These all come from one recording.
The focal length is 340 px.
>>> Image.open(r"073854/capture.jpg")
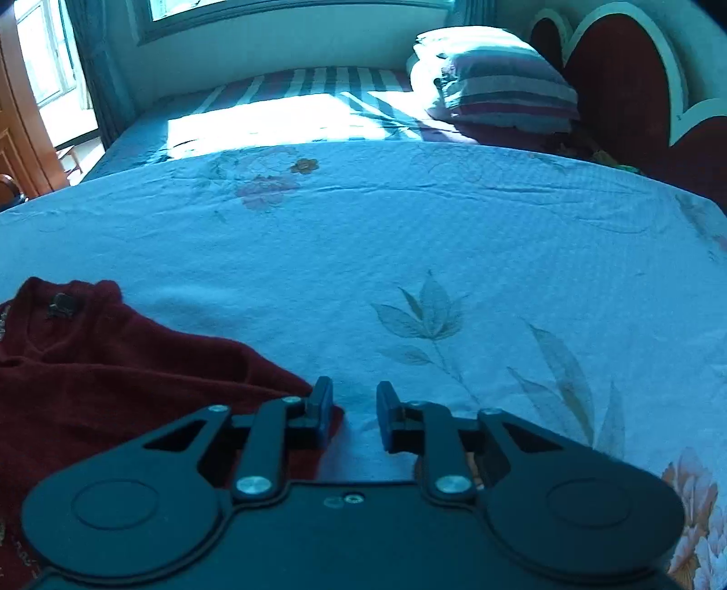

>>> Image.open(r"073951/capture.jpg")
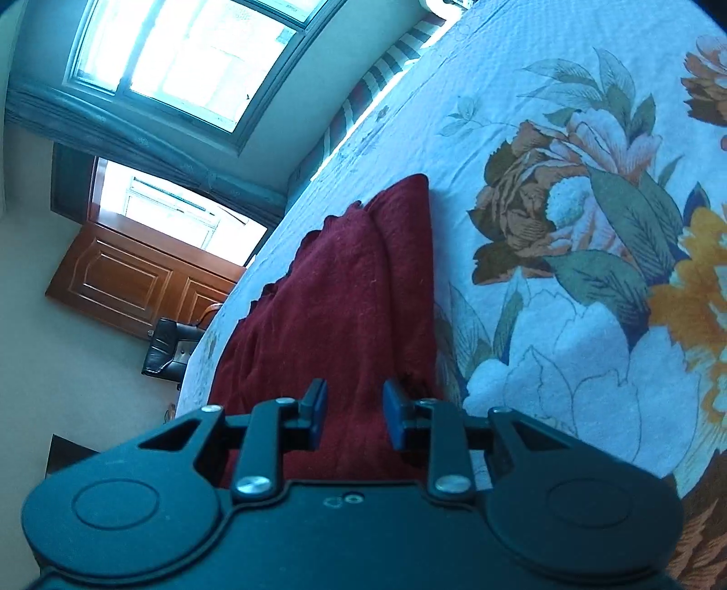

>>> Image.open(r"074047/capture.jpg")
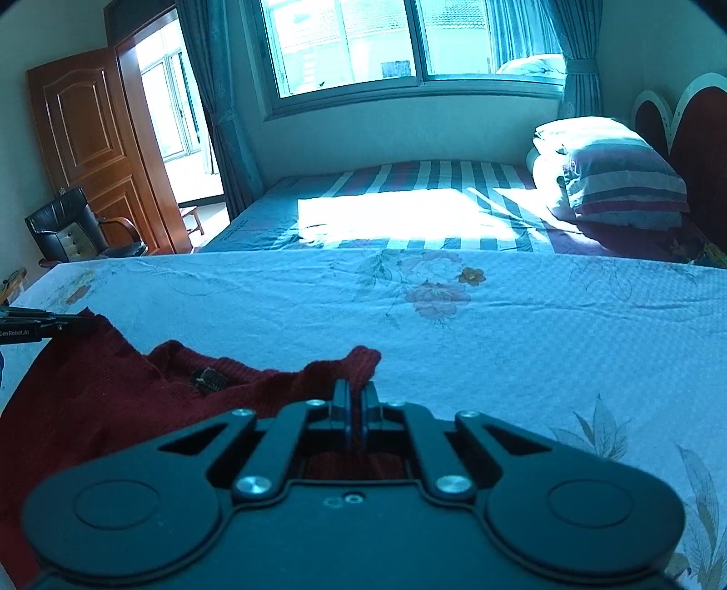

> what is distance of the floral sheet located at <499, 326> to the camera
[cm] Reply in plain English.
26.3 centimeters or so.
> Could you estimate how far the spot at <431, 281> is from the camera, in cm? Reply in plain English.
The depth is 33.3 centimeters.
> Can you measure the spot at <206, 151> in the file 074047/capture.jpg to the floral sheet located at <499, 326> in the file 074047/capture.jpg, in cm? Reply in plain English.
The distance is about 408.4 centimeters.
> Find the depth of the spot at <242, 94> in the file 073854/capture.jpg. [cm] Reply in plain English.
It's roughly 123.5 centimeters from the lens.
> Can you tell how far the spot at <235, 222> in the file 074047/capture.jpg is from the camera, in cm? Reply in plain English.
134.9 centimeters.
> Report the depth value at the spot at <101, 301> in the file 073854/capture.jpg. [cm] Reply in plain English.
18.8 centimeters from the camera.
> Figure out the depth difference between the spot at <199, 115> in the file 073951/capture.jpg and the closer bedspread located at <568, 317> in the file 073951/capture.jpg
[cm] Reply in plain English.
Just about 162.1 centimeters.
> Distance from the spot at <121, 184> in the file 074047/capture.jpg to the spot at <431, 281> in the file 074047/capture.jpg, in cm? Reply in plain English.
I get 251.5 centimeters.
